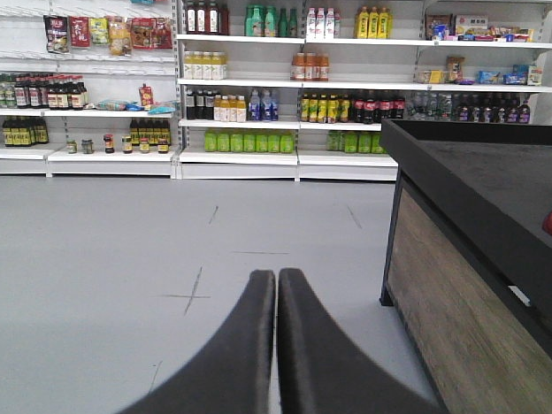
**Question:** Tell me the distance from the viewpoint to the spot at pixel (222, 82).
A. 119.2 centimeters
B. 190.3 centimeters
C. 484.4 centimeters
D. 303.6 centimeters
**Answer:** D

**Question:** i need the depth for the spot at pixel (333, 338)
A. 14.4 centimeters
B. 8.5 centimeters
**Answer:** B

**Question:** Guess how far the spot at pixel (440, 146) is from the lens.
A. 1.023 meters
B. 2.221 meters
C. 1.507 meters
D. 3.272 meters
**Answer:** C

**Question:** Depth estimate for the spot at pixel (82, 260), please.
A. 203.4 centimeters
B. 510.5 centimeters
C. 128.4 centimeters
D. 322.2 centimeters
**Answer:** A

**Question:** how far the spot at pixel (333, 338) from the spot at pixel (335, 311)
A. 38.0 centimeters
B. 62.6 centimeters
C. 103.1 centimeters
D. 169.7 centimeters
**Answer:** D

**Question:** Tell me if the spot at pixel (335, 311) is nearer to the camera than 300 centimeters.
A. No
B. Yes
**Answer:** B

